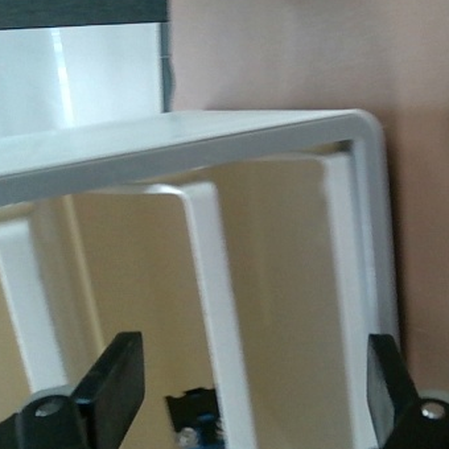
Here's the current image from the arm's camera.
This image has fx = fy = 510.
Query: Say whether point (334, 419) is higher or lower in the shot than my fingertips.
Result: lower
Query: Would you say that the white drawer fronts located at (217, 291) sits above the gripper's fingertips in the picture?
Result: yes
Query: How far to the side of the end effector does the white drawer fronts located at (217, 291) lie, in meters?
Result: 0.017 m to the left
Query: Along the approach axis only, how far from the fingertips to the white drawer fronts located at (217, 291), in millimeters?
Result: 44 mm
